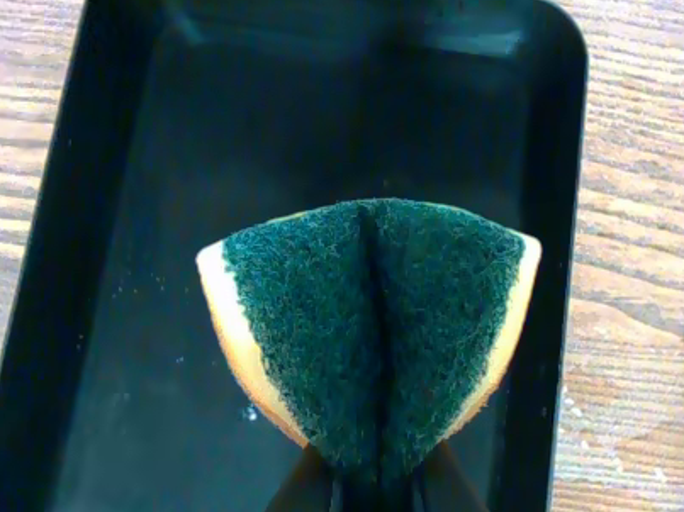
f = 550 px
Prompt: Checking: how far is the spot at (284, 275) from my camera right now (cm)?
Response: 9.0 cm

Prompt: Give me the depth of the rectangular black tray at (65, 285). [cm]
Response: 21.1 cm

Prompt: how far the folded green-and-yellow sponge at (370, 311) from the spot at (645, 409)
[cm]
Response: 18.9 cm

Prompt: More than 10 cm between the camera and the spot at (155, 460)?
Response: yes

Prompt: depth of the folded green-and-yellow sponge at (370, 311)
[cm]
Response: 8.8 cm

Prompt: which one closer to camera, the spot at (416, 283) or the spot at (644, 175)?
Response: the spot at (416, 283)

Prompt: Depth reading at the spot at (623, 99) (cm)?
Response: 24.2 cm

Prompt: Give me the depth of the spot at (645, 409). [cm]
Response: 22.2 cm

